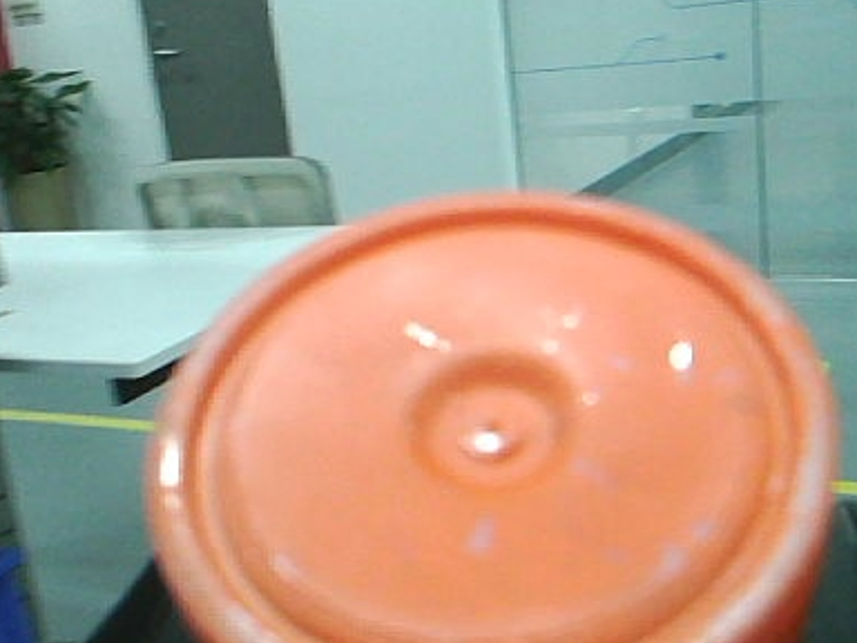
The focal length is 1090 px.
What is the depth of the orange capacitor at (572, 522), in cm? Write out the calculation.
True size ≈ 4.8 cm
Endpoints: (150, 522), (831, 522)
Size in pixels = 831 - 150 = 681 px
Distance from the camera = focal length × true size / size in pixels = 1090 × 4.8 / 681 = 7.7 cm
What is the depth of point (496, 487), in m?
0.078
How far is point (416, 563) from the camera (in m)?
0.074
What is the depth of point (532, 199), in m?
0.092
